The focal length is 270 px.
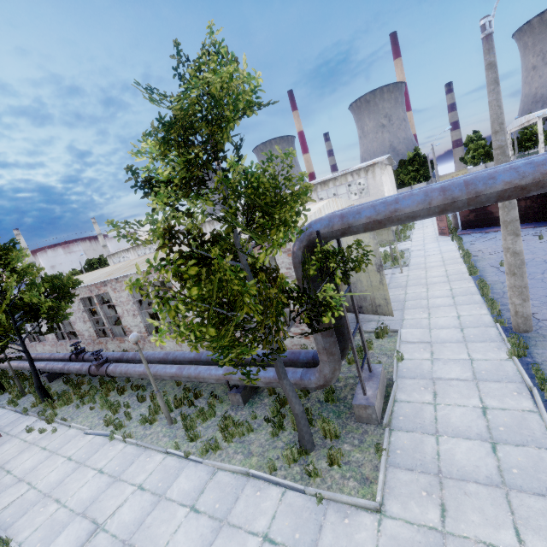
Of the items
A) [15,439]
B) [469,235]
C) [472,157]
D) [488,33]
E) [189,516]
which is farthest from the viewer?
[472,157]

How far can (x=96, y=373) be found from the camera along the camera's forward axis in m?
13.5

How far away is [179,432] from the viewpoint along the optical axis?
8.90 meters

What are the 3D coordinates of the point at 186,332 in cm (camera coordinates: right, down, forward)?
(-131, 90, 413)

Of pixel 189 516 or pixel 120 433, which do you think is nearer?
pixel 189 516

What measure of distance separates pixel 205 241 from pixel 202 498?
5964 millimetres

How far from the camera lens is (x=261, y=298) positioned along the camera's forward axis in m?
5.48

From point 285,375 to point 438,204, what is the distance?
15.8 ft

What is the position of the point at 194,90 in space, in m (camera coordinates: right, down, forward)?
(-1.26, -2.91, 4.34)

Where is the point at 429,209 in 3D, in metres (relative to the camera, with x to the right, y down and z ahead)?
(2.89, -1.18, 5.06)

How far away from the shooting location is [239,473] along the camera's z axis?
673 cm

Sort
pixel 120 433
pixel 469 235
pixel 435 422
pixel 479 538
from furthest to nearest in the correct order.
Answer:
pixel 469 235 > pixel 120 433 > pixel 435 422 > pixel 479 538

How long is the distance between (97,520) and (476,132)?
88.9m

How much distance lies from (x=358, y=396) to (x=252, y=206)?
5.62 metres

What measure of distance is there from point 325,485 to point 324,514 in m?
0.57

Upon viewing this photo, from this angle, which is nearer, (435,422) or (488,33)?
(435,422)

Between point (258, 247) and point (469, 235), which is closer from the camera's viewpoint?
point (258, 247)

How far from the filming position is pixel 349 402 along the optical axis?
7.99 metres

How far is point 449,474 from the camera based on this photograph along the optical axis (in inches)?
210

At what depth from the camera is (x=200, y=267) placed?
6.66m

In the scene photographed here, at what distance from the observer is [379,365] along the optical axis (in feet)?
27.0

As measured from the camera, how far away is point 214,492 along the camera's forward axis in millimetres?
6438

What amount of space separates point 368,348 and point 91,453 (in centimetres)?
1024
